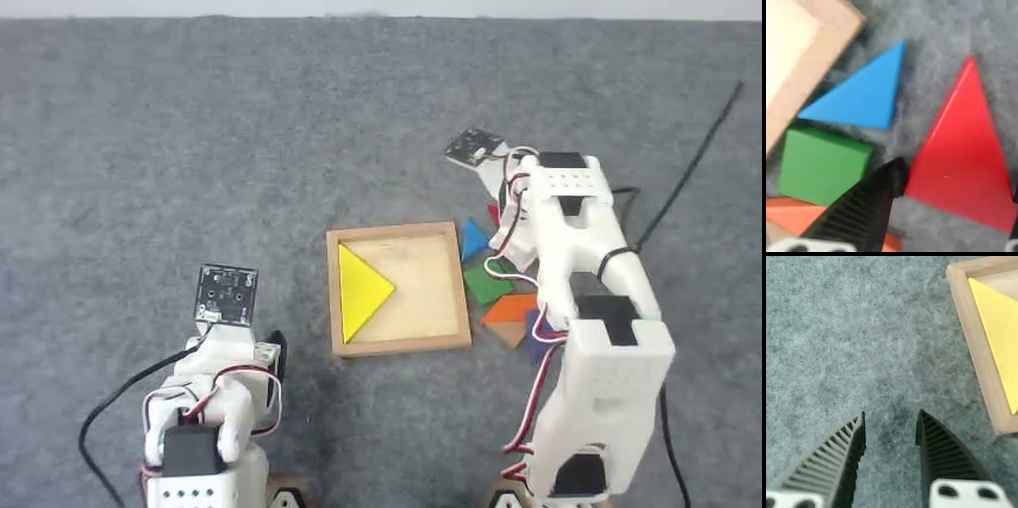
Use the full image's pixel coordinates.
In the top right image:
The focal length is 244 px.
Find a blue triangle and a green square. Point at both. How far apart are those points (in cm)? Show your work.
Blue triangle: at (862, 96), depth ≈ 9.0 cm
Green square: at (820, 164), depth ≈ 10.5 cm
Gap across the image ≈ 3.4 cm
Depth gap = 10.5 − 9.0 = 1.5 cm
Total distance = √(gap across the image² + depth gap²) = √(3.4² + 1.5²) = 3.7 cm
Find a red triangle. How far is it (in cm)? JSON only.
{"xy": [966, 150], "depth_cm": 10.5}
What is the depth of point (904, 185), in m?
0.114
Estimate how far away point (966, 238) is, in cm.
13.7
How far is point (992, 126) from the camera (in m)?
0.099
